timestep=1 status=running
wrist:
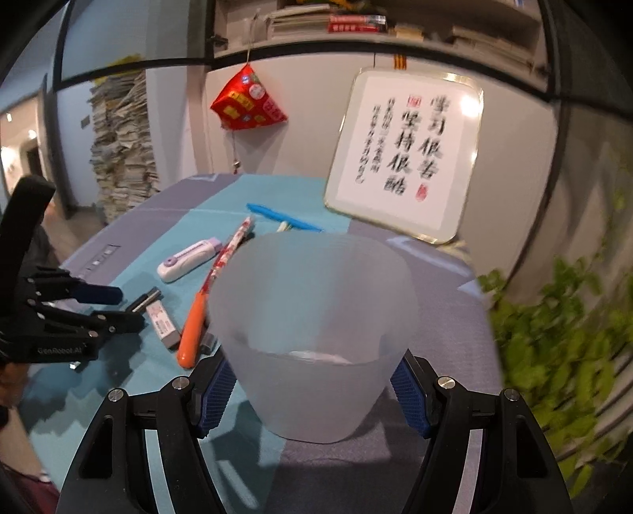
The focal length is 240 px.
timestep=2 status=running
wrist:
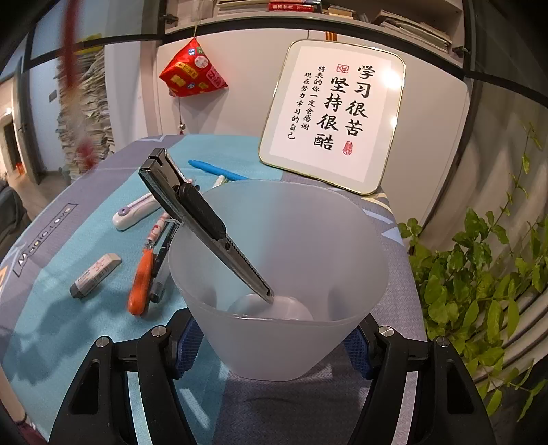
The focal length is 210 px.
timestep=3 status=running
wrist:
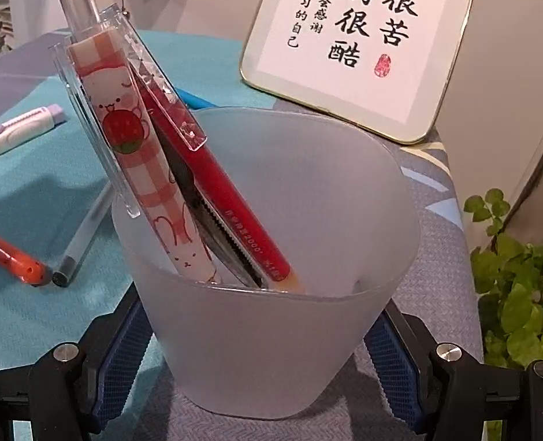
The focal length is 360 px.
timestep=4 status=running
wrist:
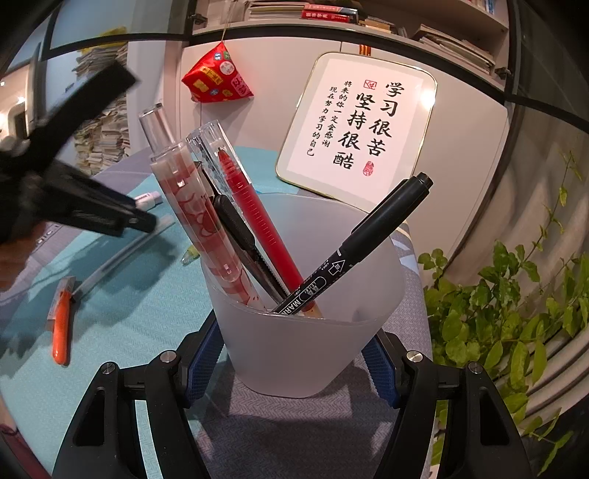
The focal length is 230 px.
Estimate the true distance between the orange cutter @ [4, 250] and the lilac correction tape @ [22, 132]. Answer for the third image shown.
Approximately 12.9 cm.
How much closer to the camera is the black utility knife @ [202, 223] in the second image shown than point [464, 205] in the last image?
49.9 cm.
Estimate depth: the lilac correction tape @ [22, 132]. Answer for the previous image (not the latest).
Approximately 22.8 cm.
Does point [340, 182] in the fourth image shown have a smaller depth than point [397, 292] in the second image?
No.
